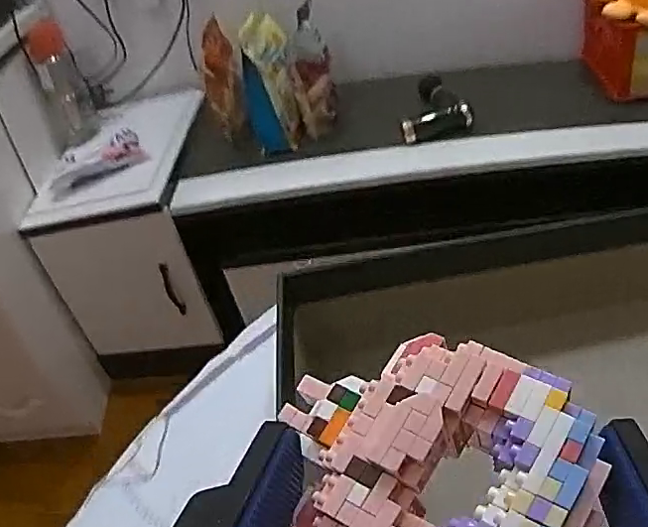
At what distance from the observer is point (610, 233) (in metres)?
0.248

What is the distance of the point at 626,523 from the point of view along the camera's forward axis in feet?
0.292

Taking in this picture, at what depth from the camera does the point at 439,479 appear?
0.755 ft

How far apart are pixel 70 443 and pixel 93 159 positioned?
23.12 inches

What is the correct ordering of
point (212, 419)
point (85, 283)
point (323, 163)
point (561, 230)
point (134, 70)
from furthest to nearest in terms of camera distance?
point (134, 70) > point (85, 283) > point (323, 163) > point (212, 419) > point (561, 230)

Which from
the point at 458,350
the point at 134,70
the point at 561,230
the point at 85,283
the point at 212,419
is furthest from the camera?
the point at 134,70

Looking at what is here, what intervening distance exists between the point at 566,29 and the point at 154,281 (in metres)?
0.958

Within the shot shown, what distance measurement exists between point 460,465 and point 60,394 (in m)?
1.052

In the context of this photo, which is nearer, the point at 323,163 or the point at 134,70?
the point at 323,163

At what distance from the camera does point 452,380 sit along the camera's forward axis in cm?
11.3

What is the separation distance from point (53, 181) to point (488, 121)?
2.679ft

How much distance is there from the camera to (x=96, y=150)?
1118mm

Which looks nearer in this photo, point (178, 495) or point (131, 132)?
point (178, 495)

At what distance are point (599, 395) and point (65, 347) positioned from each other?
3.624 ft

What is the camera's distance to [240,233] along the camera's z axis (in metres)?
1.041

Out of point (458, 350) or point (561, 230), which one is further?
point (561, 230)

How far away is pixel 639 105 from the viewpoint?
99.5cm

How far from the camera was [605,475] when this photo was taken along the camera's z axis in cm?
9.5

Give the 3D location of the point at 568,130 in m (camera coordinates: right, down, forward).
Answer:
(0.408, -0.230, 0.964)

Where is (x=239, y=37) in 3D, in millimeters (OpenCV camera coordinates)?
(-154, -380, 988)

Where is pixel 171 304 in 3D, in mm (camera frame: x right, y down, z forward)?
(-293, 75, 1141)

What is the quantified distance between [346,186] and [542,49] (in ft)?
1.863

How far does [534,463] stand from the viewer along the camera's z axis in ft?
0.321
